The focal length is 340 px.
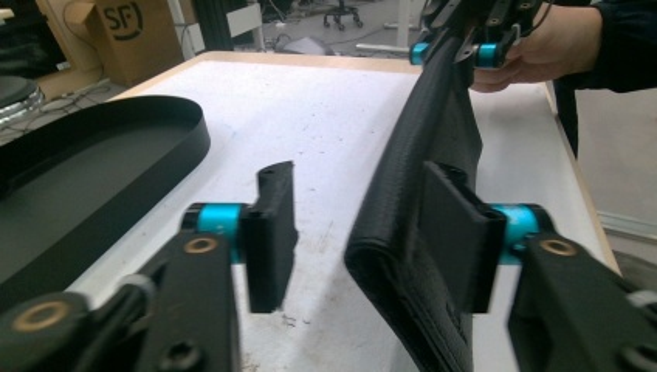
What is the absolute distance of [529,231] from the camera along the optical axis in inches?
3.16

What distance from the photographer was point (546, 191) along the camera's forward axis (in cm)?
24.8

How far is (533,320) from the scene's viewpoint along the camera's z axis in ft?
0.226

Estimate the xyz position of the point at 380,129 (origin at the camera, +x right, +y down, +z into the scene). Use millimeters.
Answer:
(51, -56, 336)

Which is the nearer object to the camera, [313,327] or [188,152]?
[313,327]

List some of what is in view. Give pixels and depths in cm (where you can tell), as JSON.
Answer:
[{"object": "cardboard box", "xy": [129, 34], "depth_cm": 214.5}, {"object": "wallet", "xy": [434, 155]}]

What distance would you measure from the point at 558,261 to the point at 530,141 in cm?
27.9

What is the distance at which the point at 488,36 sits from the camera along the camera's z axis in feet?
0.734

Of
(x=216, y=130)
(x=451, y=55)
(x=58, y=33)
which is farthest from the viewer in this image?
(x=58, y=33)

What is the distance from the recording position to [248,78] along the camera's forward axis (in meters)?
0.477

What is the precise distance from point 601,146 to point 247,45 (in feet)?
7.594

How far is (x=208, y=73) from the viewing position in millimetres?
505

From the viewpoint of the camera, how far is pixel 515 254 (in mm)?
80

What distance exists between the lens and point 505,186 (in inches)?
10.04

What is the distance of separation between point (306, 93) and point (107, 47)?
92.19 inches

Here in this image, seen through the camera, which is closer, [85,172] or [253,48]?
[85,172]

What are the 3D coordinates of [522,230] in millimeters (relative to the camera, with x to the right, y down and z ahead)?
(47, 11, 81)

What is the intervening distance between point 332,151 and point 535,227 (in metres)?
0.237
